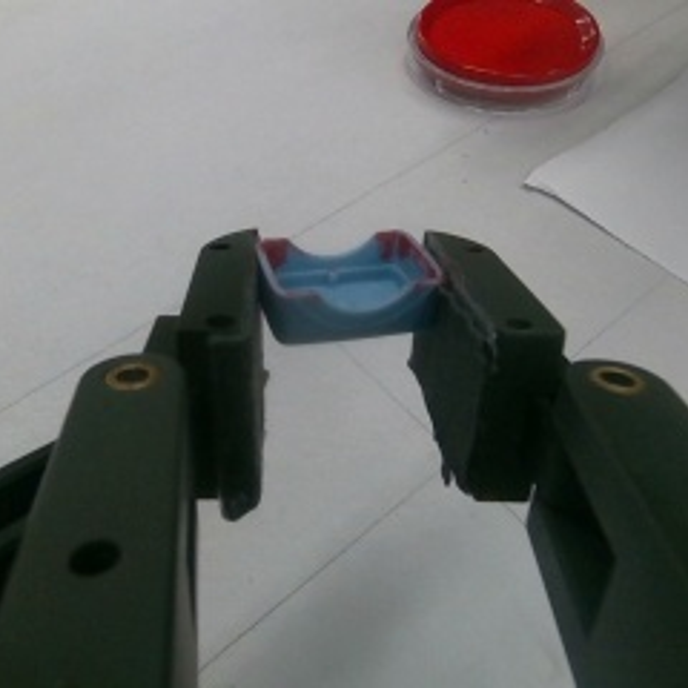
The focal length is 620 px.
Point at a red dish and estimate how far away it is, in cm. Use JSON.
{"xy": [505, 44], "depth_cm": 25.6}
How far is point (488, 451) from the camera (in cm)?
9.0
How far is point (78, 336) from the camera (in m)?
0.19
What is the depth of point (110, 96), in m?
0.27
